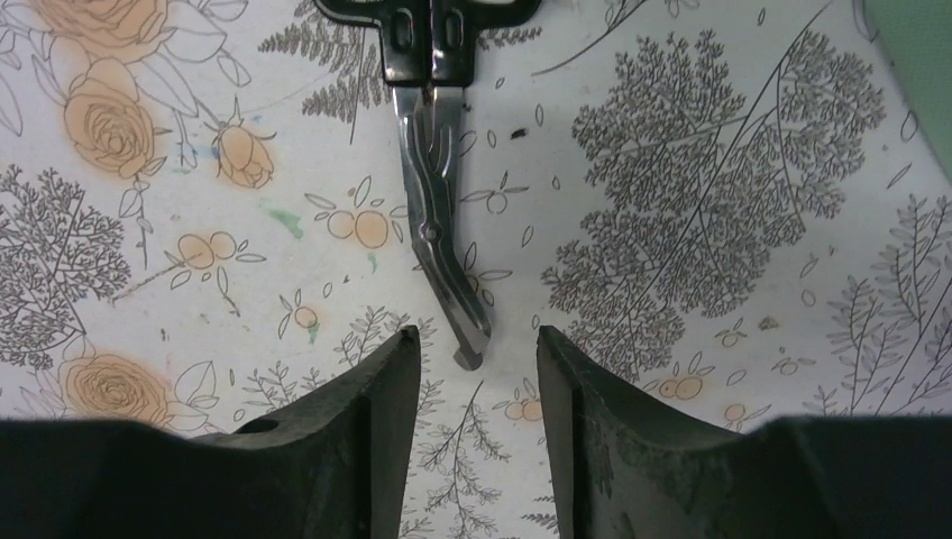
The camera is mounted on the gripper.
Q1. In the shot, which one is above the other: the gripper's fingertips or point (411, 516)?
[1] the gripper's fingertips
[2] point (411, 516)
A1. [1]

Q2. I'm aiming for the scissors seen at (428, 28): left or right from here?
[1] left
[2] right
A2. [1]

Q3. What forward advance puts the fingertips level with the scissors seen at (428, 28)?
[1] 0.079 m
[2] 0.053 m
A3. [2]

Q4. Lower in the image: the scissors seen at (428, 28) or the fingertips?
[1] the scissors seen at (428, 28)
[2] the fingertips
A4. [2]

